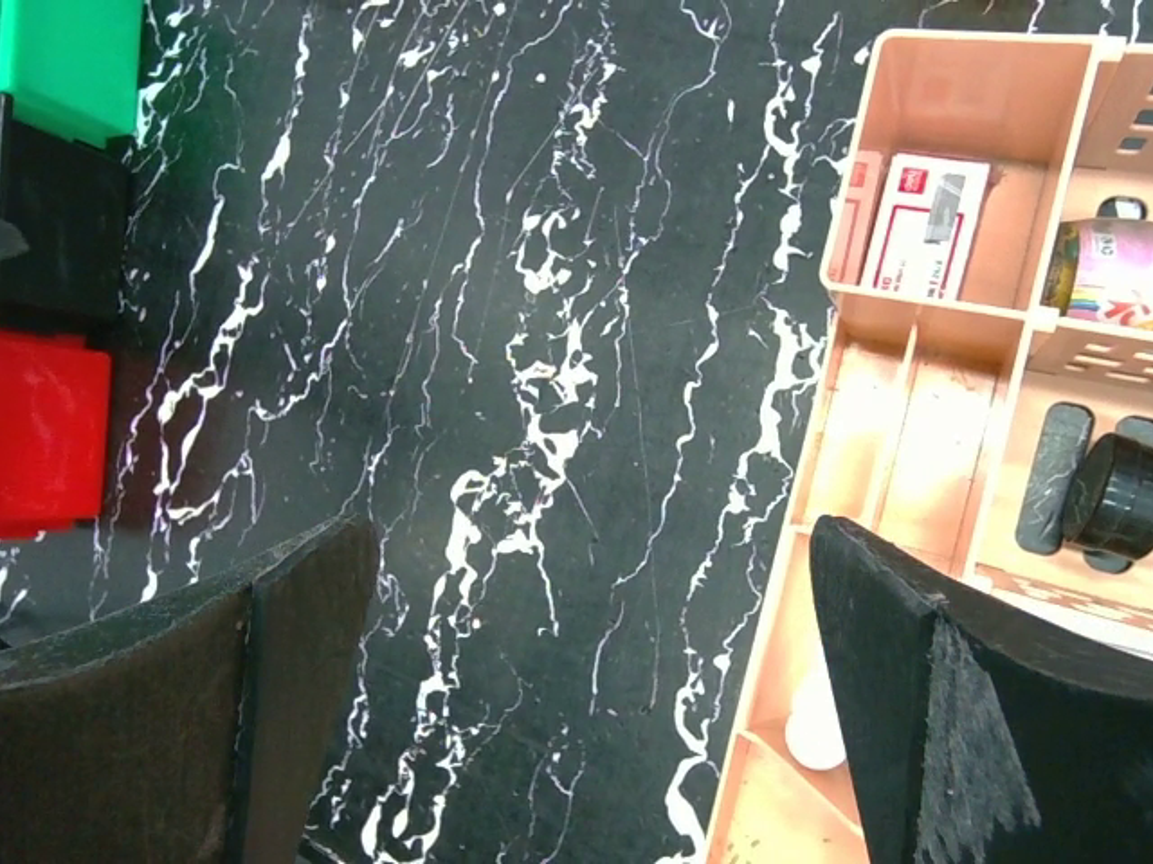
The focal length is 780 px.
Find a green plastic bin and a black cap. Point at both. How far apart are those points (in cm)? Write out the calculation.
Green plastic bin: pixel (45, 53), depth ≈ 43.0 cm
Black cap: pixel (1128, 508), depth ≈ 25.0 cm
Gap across the image ≈ 54.1 cm
Depth gap = 43.0 - 25.0 = 18.0 cm
Total distance = √(gap across the image² + depth gap²) = √(54.1² + 18.0²) = 57.0 cm
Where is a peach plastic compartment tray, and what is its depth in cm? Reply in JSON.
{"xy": [953, 373], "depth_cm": 30.1}
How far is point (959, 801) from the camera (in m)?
0.08
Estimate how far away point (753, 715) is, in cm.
29.4
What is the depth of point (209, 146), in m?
0.47
